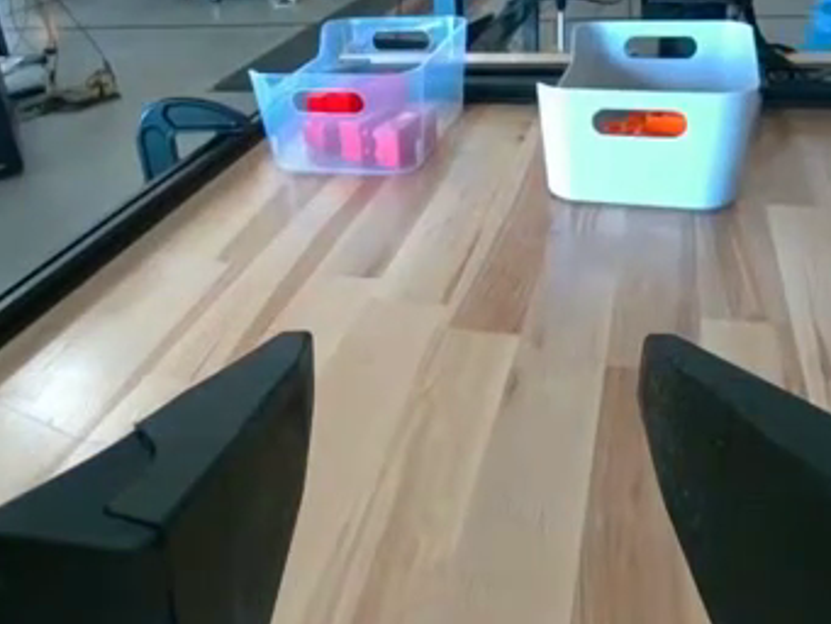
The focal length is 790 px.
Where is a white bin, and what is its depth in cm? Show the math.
Position in the image: (644, 115)
Endpoints: (542, 115), (756, 115)
Size in pixels = 756 - 542 = 214 px
Real size ≈ 13.0 cm
Distance from the camera = focal length × real size / size in pixels = 790 × 13.0 / 214 = 48.0 cm
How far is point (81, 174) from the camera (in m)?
3.04
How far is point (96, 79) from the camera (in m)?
3.98
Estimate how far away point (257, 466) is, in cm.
8.0
